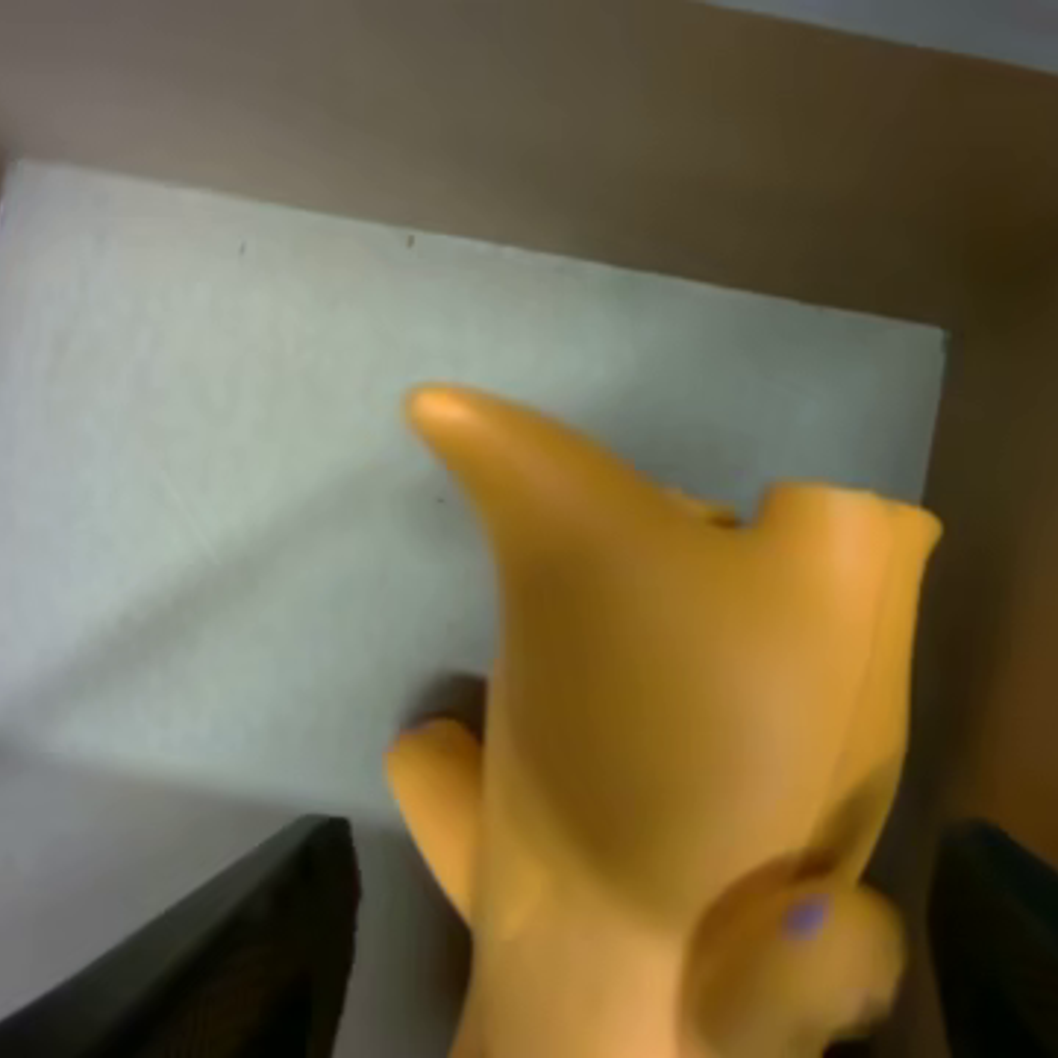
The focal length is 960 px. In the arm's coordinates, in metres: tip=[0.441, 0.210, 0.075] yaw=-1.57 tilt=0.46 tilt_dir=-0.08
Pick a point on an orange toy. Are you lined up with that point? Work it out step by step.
Orange toy: pixel (645, 836)
Spot straight below the gripper: (620, 831)
Error right in the picture ≈ 0.002 m
Error up in the picture ≈ -0.001 m
Picture right, in the arm's axes = (cos(yaw), sin(yaw)) = (cos(-1.57), sin(-1.57)) = (0.001, -1.000)
Picture up, in the arm's axes = (-sin(yaw), cos(yaw)) = (1.000, 0.001)
Move = error right × picture right + error up × picture up = 0.002 × (0.001, -1.000) + (-0.001) × (1.000, 0.001) = (-0.001, -0.002) m
Target = tip + move = (0.441, 0.210) + (-0.001, -0.002) = (0.440, 0.208) m
Distance to move = √((-0.001)² + (-0.002)²) = 0.002 m
Lined up (within 0.02 m)? 0.002 < 0.02, so yes
